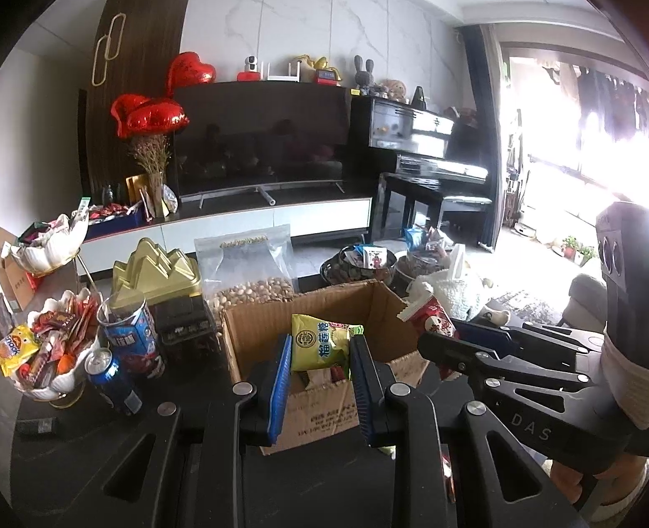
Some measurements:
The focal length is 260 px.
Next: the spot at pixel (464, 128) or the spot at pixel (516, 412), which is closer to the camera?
the spot at pixel (516, 412)
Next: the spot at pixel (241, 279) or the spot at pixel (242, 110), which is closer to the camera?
the spot at pixel (241, 279)
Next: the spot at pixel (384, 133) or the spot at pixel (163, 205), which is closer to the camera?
the spot at pixel (163, 205)
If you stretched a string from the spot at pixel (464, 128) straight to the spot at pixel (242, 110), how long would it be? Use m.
1.92 metres
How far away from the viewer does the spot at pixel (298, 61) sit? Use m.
1.31 metres
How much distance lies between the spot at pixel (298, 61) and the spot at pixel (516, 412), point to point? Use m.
1.91 metres
